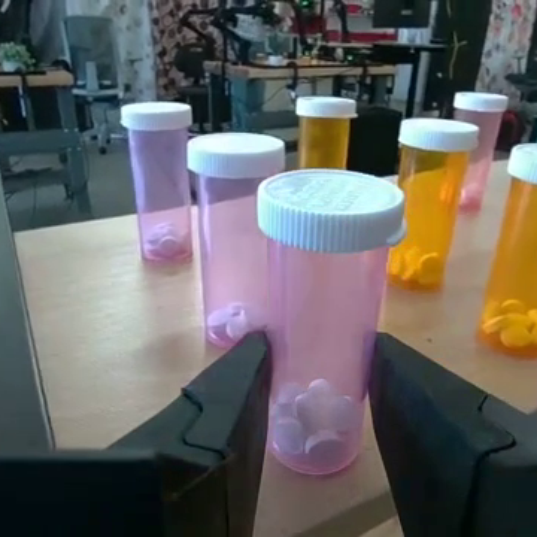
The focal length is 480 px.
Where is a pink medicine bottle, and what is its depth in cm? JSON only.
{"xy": [157, 121], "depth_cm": 17.8}
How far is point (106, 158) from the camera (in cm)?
394.9
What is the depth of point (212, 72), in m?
3.57
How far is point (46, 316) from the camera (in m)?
0.17
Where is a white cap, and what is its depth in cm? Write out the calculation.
Position in the image: (330, 211)
Edge pixels: (258, 211), (403, 211)
Size in the image = 403 - 258 = 145 px
Real size ~ 2.5 cm
Depth = focal length * real size / size in the image = 480 * 2.5 / 145 = 8.3 cm
